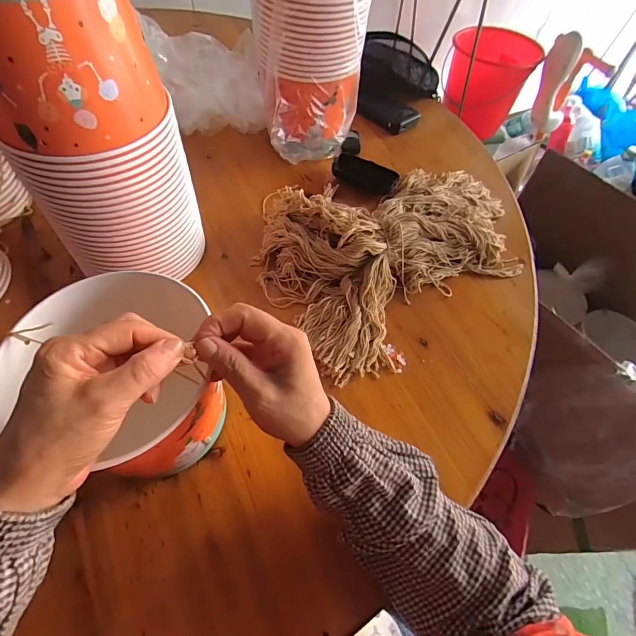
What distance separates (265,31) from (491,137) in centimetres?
133.3

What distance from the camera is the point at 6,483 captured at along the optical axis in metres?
0.183

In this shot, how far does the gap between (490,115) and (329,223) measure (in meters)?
1.284

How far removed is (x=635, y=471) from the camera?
54.8 cm

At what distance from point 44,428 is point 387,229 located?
421mm

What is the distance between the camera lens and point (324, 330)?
17.89 inches

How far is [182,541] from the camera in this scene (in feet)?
1.096

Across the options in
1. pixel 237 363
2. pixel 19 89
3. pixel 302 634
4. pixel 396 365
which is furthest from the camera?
pixel 396 365

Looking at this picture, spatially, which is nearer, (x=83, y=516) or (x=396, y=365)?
(x=83, y=516)

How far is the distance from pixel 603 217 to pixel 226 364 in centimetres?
98.3

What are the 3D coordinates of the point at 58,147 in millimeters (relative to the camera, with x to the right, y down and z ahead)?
(-220, -145, 312)

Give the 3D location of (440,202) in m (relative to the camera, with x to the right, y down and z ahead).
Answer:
(0.181, -0.171, 0.546)

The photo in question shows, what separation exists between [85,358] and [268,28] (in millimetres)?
496

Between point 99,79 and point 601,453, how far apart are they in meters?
0.787

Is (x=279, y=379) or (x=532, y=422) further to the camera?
(x=532, y=422)

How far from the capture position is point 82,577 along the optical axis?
0.315m

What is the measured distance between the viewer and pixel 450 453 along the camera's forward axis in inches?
15.51

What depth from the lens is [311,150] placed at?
24.81 inches

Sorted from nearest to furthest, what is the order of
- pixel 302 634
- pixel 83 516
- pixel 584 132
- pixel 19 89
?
1. pixel 19 89
2. pixel 302 634
3. pixel 83 516
4. pixel 584 132

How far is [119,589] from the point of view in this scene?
0.313 meters

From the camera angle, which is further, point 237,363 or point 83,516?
point 83,516

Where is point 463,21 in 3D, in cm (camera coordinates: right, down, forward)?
(50.6, -103.4, 128.6)

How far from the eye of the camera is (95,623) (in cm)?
30.1
